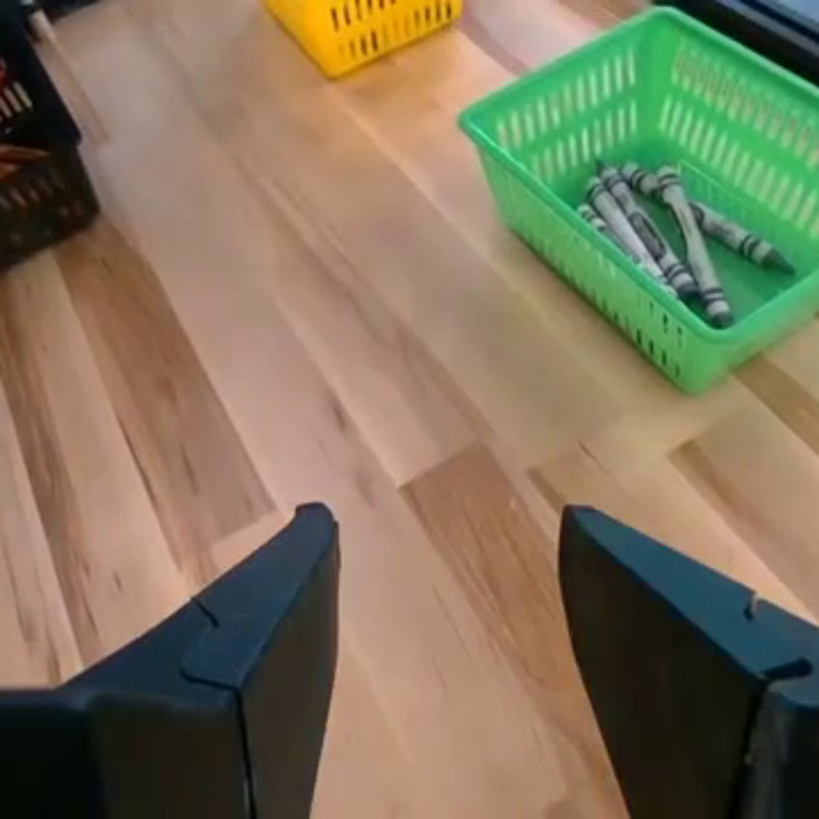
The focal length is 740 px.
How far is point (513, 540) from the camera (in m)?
0.27
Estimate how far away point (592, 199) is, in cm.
33.4
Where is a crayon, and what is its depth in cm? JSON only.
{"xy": [642, 228], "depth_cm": 31.8}
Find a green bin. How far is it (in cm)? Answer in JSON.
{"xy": [663, 98], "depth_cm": 34.0}
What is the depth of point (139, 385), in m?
0.33
